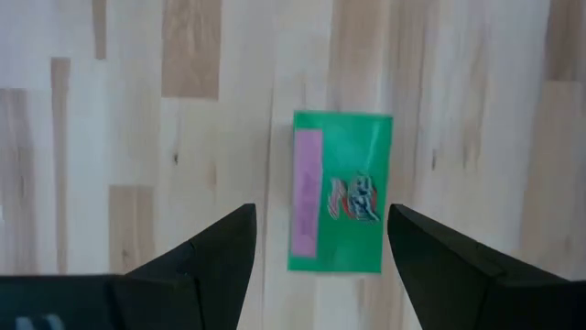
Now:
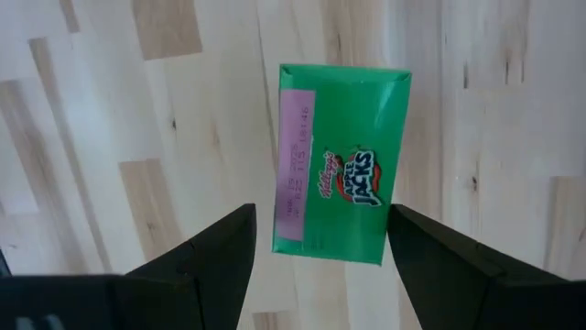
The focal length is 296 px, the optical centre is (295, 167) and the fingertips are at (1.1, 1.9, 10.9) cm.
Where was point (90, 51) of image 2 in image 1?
[110, 79]
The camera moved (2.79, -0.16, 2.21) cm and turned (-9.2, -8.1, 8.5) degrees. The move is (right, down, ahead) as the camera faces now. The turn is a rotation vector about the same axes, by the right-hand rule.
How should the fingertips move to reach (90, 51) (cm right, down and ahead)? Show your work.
Same point in image 1: (110, 79)
Lens distortion: small
Corrected for the turn = (110, 79) rotated by (9.2, 8.1, -8.5) degrees = (142, 59)
Parallax in x = 142 - 90 = 52 px
Pixels from centre = 142 - 295 = -153 px
Depth = (focal length · move right - pixels from centre · move ahead) / parallax = (296 · 2.79 - (-153) · 2.21) / 52 = (825.84 - (-338.13)) / 52 = 1163.97 / 52 = 22.4 cm
Right of the camera ≈ -15.8 cm
Down from the camera ≈ -8.8 cm
From the fingertips = (right, down, depth) - fingertips = (-15.8, -8.8, 22.4) - (1.1, 1.9, 10.9) = (-16.9, -10.7, 11.5) cm
If I closed now, would that point be between the fingertips? no
